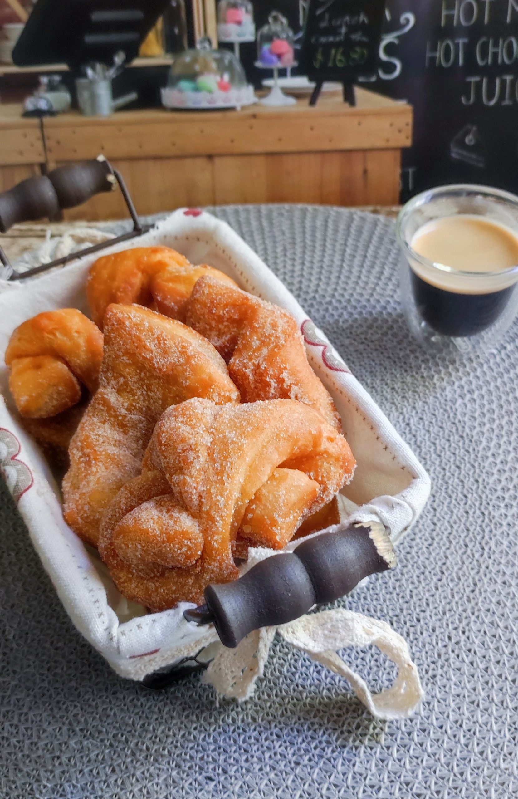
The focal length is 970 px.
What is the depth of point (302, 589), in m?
0.445
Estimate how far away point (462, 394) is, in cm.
65.3
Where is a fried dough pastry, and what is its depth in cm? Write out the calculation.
Pixel: (217, 492)
Endpoints: (111, 569), (322, 418)
Apparent span = sqrt((322 - 111)**2 + (569 - 418)**2) = 259 px
True span ~ 12.6 cm
Distance from the camera = focal length * true span / apparent span = 970 * 12.6 / 259 = 47.2 cm
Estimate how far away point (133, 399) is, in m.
0.523
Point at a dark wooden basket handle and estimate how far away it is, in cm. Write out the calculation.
Pixel: (296, 581)
Endpoints: (187, 620), (388, 538)
Apparent span = sqrt((388 - 187)**2 + (620 - 538)**2) = 217 px
True span ~ 9.9 cm
Distance from the camera = focal length * true span / apparent span = 970 * 9.9 / 217 = 44.3 cm
